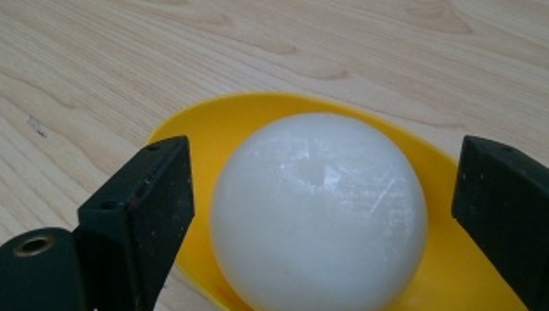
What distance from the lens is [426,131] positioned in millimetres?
184

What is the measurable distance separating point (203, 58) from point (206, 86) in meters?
0.02

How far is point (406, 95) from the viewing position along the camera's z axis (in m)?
0.20

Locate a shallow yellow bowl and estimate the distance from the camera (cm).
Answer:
(220, 124), 14.3 cm

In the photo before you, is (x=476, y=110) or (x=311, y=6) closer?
(x=476, y=110)

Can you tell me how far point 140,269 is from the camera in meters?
0.07

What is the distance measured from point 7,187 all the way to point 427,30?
240 mm

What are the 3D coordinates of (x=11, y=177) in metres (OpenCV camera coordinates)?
(-0.134, 0.011, 0.199)

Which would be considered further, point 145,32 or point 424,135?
point 145,32

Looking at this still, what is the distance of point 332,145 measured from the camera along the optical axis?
0.368 feet

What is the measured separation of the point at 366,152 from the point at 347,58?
0.372ft

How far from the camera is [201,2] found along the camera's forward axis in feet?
0.79

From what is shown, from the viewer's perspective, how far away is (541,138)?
0.18m

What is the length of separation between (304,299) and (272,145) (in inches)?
1.74

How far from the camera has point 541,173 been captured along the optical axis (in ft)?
0.24

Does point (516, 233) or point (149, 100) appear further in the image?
point (149, 100)

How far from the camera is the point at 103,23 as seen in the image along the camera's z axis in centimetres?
24.2

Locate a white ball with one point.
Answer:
(319,221)

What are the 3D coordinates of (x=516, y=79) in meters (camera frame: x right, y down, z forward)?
(0.128, -0.040, 0.192)
